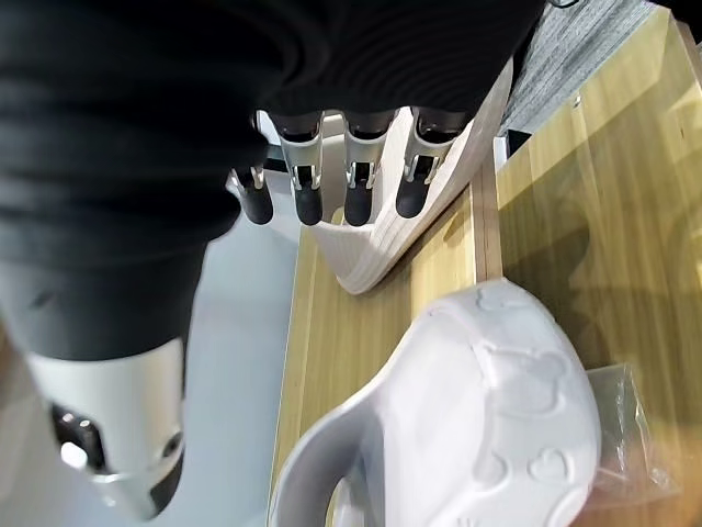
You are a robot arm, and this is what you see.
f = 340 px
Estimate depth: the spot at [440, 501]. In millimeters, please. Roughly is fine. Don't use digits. one hundred seven millimetres
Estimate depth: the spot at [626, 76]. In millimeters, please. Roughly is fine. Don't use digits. three hundred twenty-three millimetres
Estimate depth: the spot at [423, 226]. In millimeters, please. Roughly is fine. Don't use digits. two hundred thirteen millimetres
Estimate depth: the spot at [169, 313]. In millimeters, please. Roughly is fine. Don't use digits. sixty-two millimetres
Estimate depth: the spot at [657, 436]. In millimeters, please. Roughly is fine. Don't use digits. two hundred forty-seven millimetres
